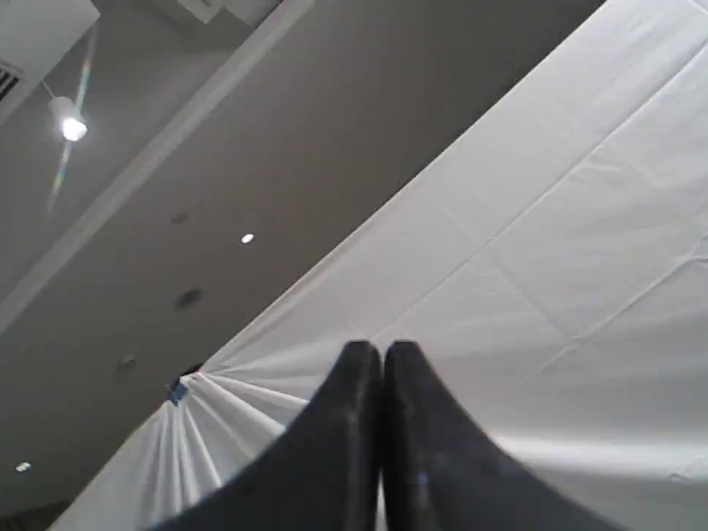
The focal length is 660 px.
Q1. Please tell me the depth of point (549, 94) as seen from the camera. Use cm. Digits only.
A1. 147

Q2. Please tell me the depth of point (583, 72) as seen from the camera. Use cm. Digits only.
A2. 143

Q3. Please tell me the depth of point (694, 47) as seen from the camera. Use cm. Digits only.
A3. 128

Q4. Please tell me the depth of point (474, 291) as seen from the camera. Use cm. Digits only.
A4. 149

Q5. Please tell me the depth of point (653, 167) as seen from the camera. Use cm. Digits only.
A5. 128

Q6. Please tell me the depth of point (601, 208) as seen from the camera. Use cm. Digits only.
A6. 133

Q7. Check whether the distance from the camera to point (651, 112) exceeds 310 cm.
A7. No

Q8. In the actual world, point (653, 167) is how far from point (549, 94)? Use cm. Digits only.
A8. 31

